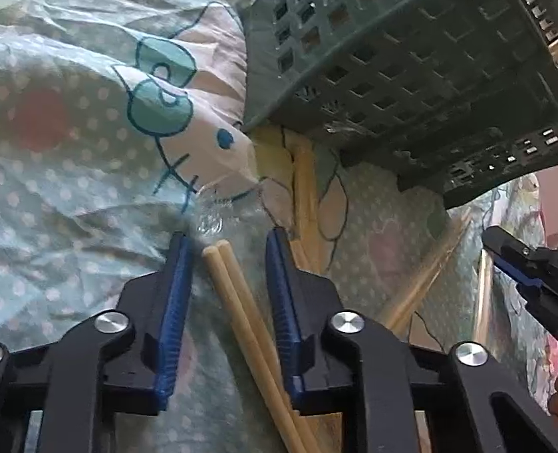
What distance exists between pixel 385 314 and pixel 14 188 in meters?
0.143

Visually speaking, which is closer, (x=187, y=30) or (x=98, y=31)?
(x=98, y=31)

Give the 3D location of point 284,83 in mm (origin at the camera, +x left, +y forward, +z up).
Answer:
(-2, 137, 50)

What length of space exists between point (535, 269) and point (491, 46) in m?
0.185

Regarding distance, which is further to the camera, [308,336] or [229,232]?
[229,232]

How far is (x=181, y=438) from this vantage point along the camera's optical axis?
0.105 meters

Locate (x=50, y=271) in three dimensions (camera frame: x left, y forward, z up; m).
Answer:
(0.056, 0.092, -0.013)

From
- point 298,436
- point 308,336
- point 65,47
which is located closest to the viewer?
point 308,336

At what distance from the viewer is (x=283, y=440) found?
5.00 inches

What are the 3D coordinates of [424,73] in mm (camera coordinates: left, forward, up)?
(-52, 130, 51)

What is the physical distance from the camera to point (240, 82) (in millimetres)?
156

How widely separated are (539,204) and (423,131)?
0.382 m

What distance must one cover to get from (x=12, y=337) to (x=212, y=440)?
0.211 ft

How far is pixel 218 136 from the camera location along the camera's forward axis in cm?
13.4

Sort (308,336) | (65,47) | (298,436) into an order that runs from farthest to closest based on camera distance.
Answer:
1. (298,436)
2. (65,47)
3. (308,336)

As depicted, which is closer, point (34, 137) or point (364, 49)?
point (34, 137)

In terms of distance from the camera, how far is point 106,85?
0.107m

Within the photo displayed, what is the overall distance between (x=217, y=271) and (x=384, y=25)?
0.288 feet

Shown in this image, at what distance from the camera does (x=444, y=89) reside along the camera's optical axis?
0.139 metres

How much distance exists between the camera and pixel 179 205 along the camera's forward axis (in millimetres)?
122

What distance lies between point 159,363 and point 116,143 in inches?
2.61

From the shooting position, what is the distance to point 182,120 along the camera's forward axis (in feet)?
0.411

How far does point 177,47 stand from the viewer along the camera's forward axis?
5.41 inches
